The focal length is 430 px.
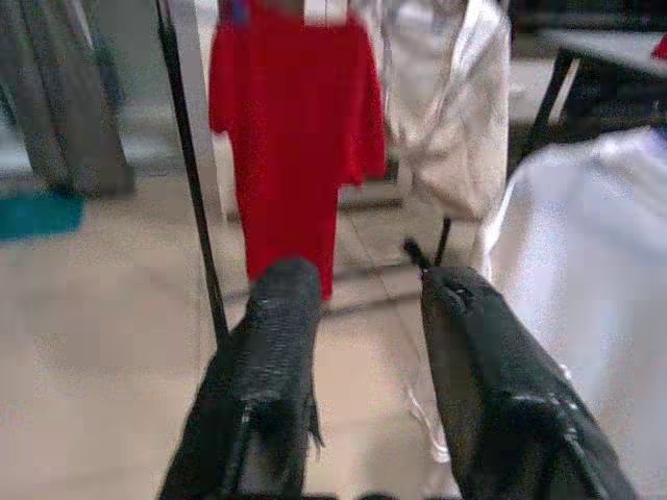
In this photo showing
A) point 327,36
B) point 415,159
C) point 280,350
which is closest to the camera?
point 280,350

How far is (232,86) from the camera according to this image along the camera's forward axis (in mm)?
858

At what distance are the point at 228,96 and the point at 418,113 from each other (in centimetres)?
41.3

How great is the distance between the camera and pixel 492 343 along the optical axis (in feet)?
0.219

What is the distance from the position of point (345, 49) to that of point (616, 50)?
0.605m

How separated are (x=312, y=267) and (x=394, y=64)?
3.035 ft

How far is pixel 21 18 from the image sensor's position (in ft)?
3.865

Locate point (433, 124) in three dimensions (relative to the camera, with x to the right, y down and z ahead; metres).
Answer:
(0.206, -0.278, 0.916)

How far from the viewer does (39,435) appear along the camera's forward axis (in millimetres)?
878

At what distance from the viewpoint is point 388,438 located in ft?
2.936

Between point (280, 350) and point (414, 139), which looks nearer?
point (280, 350)

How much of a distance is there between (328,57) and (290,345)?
2.558 ft

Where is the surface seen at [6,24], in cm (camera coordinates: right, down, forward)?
(-92.7, -64.2, 118.1)

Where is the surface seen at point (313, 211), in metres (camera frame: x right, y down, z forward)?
(-0.054, -0.089, 0.932)

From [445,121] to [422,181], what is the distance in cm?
15.9

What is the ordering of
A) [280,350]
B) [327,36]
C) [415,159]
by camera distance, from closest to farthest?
1. [280,350]
2. [327,36]
3. [415,159]

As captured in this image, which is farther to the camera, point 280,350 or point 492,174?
point 492,174

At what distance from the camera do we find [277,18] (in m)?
0.765

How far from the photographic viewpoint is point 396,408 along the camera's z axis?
948 mm

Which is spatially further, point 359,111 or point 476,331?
point 359,111

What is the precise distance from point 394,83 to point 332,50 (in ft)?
0.767

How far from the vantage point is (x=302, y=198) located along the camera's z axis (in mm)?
925

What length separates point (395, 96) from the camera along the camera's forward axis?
0.958 metres
